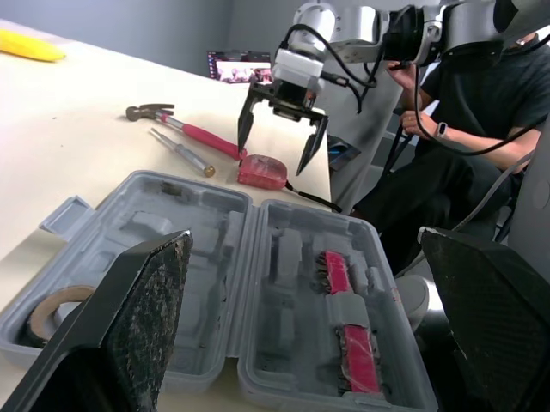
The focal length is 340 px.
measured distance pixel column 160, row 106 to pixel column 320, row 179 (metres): 0.25
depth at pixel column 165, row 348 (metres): 0.08
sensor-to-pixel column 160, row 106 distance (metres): 0.48
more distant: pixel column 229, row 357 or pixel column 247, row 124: pixel column 247, row 124
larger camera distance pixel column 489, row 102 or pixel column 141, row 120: pixel column 489, row 102
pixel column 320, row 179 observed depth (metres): 0.44
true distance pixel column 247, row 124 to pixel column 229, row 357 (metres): 0.27
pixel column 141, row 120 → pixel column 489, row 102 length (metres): 1.03
